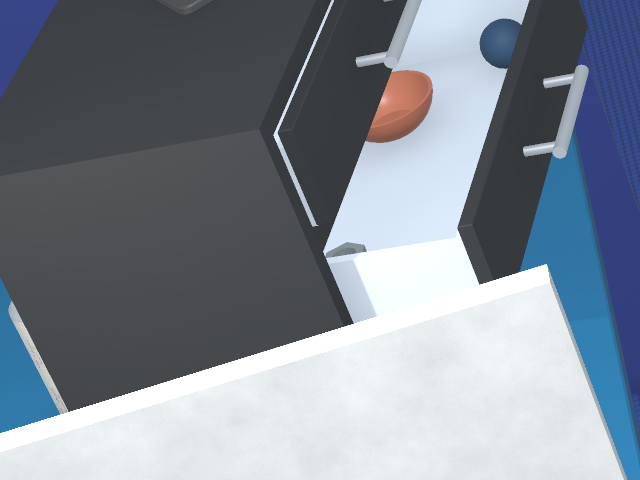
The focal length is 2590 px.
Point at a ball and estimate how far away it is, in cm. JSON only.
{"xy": [499, 42], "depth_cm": 219.5}
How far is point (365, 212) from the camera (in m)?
2.111
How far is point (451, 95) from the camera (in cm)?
221.9
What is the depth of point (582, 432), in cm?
158.6
